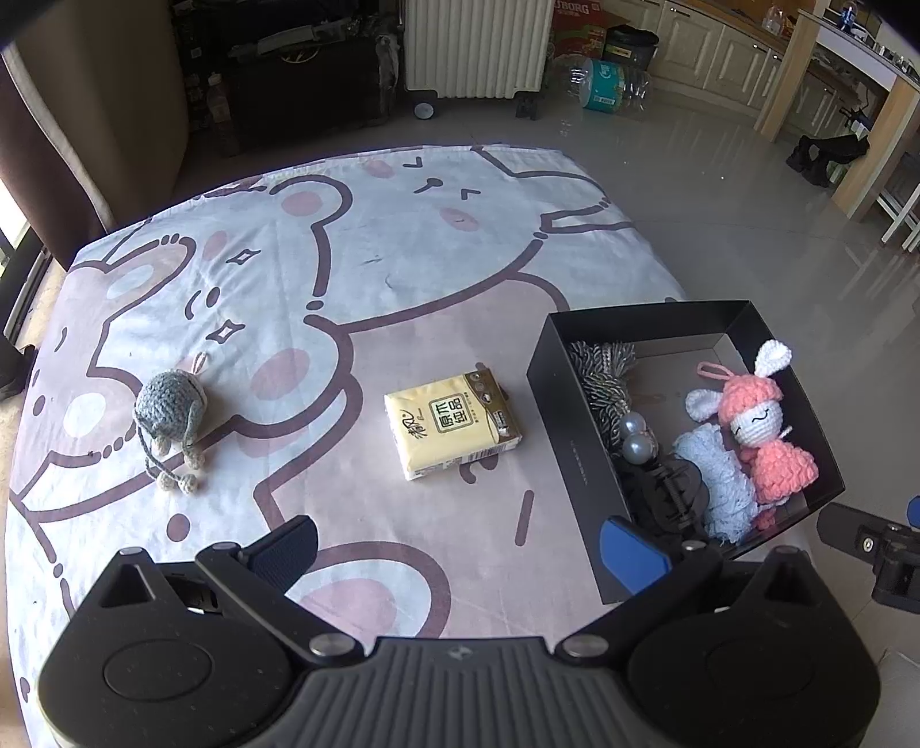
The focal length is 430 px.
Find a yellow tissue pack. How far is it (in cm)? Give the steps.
Location: (452, 423)
Edge pixels: (395, 438), (507, 404)
Apparent size = √((507 − 395)² + (438 − 404)²) = 117 px
True size ≈ 7.4 cm
Depth = focal length × true size ÷ apparent size = 430 × 7.4 ÷ 117 = 27.2 cm
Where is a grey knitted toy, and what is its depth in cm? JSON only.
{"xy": [170, 406], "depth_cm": 24.0}
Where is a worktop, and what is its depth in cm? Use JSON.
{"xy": [403, 271], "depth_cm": 36.0}
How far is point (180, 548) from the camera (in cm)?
24.0
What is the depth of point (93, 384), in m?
0.298
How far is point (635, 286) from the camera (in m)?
0.376
